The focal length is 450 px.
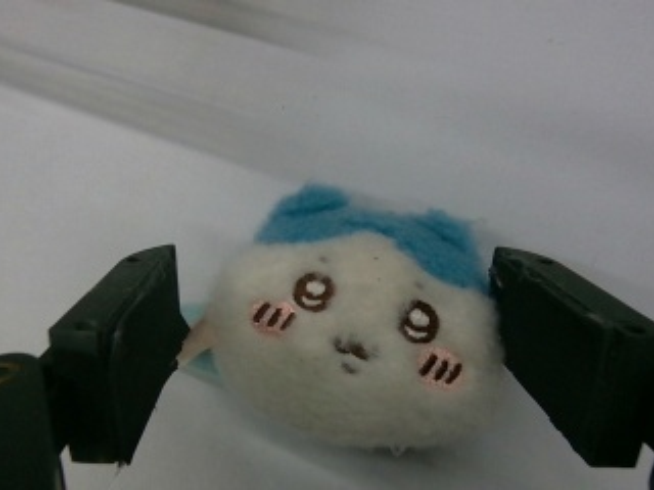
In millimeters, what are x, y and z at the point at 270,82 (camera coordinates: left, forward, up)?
(18, 136, 50)

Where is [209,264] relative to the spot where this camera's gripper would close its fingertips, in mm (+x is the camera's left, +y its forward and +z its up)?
(34, 12, 1)

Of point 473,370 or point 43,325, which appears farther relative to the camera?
point 43,325

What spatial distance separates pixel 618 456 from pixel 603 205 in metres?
0.07

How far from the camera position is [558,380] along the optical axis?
0.245 ft

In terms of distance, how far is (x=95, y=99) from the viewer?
0.453 ft

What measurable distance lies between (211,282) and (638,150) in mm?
122

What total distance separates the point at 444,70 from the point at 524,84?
2.3cm

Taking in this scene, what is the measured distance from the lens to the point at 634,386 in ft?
0.22

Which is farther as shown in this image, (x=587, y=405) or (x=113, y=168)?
(x=113, y=168)

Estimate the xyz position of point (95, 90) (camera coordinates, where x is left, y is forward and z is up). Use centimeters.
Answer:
(7.6, 13.9, 5.0)

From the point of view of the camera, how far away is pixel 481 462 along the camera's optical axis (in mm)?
111

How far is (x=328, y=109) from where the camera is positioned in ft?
0.44

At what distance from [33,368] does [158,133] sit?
92 mm

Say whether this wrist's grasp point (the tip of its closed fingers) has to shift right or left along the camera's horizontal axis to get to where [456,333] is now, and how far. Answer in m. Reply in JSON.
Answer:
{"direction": "right", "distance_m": 0.024}

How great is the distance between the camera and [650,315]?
11.6 centimetres

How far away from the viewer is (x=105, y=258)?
126 mm

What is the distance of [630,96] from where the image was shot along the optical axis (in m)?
0.13

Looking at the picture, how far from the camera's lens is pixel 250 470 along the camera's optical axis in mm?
112

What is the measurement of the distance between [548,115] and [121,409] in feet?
0.42

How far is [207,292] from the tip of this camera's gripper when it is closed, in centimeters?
3.6

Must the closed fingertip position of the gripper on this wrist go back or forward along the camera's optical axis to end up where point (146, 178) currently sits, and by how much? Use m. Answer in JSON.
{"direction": "forward", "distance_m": 0.018}

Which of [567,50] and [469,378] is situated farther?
[567,50]

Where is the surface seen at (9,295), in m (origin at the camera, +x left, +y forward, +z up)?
(0.095, 0.125, -0.015)

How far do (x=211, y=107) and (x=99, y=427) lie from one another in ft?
0.33
